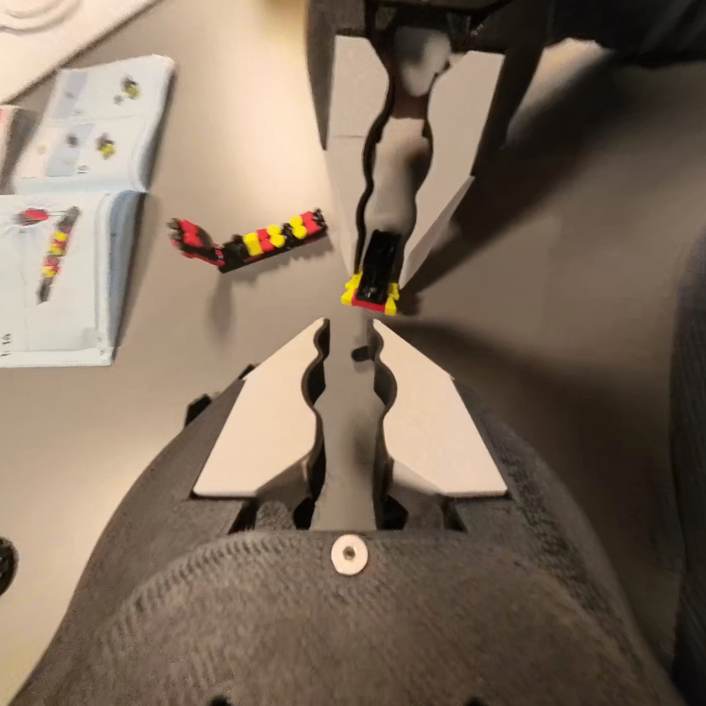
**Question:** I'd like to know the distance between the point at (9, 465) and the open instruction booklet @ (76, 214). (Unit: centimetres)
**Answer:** 16.1 cm

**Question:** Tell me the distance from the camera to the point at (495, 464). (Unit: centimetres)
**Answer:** 7.0 cm

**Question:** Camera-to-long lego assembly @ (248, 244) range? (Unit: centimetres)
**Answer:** 19.4 cm

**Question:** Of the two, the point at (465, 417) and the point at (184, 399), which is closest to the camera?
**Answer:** the point at (465, 417)

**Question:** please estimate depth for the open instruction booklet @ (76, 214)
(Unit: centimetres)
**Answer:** 19.4 cm

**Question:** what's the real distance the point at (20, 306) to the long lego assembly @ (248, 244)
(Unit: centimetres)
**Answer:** 15.5 cm

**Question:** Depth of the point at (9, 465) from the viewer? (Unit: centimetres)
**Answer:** 17.7 cm

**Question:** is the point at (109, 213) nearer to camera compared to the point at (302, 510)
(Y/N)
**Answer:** N

